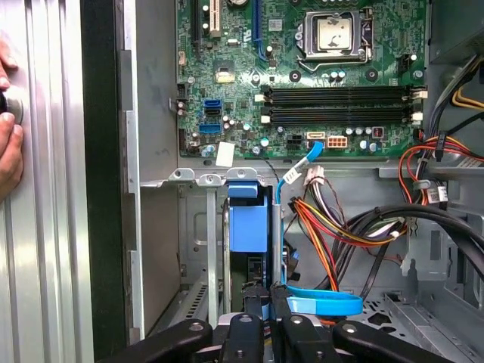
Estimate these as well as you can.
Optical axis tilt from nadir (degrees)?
6 deg.

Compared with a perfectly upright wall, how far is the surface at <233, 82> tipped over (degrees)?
88 deg.

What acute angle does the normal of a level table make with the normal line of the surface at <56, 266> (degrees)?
0 deg.

